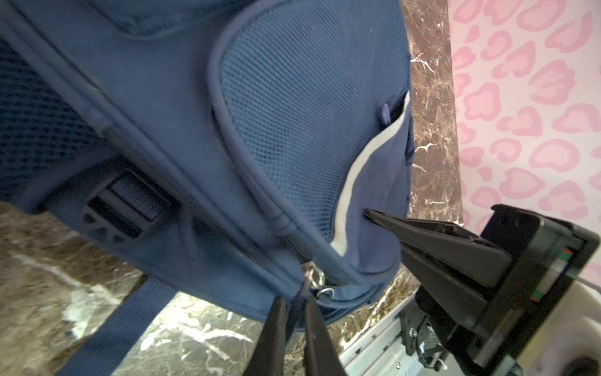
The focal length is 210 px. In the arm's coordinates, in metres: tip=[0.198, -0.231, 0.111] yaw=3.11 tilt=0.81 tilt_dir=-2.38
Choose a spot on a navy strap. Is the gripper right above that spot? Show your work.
Navy strap: pixel (97, 359)
Where the gripper would land: (291, 309)
Gap right in the image ≈ -0.073 m
Gap up in the image ≈ -0.046 m
Image right, in the arm's axes = (cos(yaw), sin(yaw)) = (cos(3.11), sin(3.11)) = (-1.000, 0.032)
Image up, in the arm's axes = (-sin(yaw), cos(yaw)) = (-0.032, -1.000)
Move = gap right × image right + gap up × image up = -0.073 × (-1.000, 0.032) + (-0.046) × (-0.032, -1.000) = (0.074, 0.044) m
Target = tip + move = (0.198, -0.231) + (0.074, 0.044) = (0.272, -0.187) m
Length of the move = √(0.074² + 0.044²) = 0.086 m
Lined up (within 0.02 m)? 0.086 ≥ 0.02, so no
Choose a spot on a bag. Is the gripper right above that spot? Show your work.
Bag: pixel (293, 124)
Where the gripper would land: (291, 309)
Gap right in the image ≈ 0.000 m
Gap up in the image ≈ 0.078 m
Image right, in the arm's axes = (cos(yaw), sin(yaw)) = (cos(3.11), sin(3.11)) = (-1.000, 0.032)
Image up, in the arm's axes = (-sin(yaw), cos(yaw)) = (-0.032, -1.000)
Move = gap right × image right + gap up × image up = 0.000 × (-1.000, 0.032) + 0.078 × (-0.032, -1.000) = (-0.002, -0.078) m
Target = tip + move = (0.198, -0.231) + (-0.002, -0.078) = (0.196, -0.309) m
Length of the move = √((-0.002)² + (-0.078)²) = 0.078 m
Lined up (within 0.02 m)? 0.078 ≥ 0.02, so no
